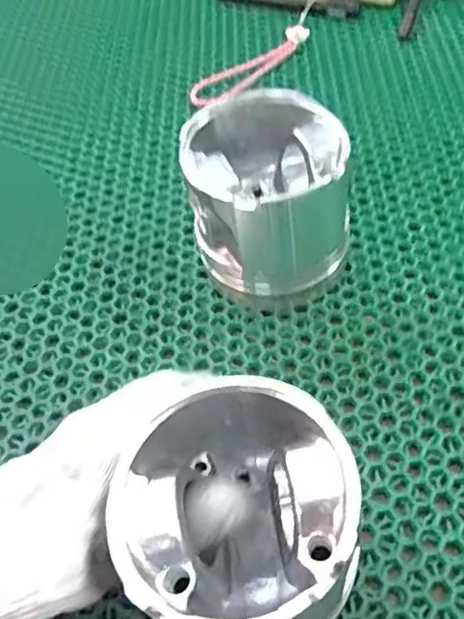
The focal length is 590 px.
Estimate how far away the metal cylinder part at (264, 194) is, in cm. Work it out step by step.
Edges: (263, 88), (263, 302)
Actual span ≈ 12.8 cm
Span in the image = 302 - 88 = 214 px
Depth = focal length * actual span / span in the image = 590 * 12.8 / 214 = 35.3 cm
